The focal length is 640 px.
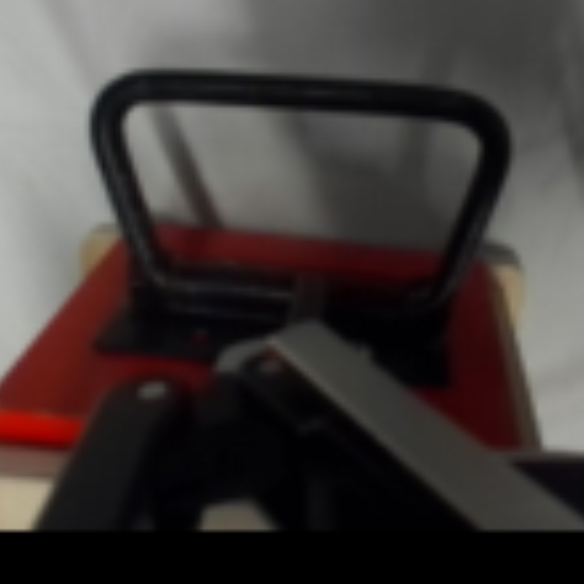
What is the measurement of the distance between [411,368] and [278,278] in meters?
0.043

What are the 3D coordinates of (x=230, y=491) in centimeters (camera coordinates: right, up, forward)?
(-0.9, -3.2, 11.3)

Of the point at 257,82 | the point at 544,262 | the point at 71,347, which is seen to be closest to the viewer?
the point at 257,82

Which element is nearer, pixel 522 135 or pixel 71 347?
pixel 71 347

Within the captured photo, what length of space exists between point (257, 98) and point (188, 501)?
0.086 meters

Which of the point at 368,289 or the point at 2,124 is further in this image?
the point at 2,124

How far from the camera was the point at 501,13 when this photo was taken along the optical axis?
0.170 m

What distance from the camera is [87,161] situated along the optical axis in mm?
216

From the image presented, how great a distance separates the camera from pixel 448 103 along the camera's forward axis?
0.139 m

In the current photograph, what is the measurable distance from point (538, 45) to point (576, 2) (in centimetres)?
1.5

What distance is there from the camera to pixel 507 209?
0.664ft

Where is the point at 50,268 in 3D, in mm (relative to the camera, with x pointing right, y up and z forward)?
(-84, 9, 240)

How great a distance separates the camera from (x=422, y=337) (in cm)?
17.1

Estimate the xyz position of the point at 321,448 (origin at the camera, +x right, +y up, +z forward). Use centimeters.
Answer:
(0.5, -2.3, 10.0)

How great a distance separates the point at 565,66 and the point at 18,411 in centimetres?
16.8

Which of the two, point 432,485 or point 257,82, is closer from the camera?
point 432,485

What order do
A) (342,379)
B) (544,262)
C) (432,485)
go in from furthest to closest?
1. (544,262)
2. (342,379)
3. (432,485)

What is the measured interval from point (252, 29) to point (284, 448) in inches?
5.02

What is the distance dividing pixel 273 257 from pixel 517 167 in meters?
0.083

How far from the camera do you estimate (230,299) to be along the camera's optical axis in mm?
174

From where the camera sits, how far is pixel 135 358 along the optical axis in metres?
0.162

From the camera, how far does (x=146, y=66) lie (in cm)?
19.5

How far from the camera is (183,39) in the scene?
7.44 inches
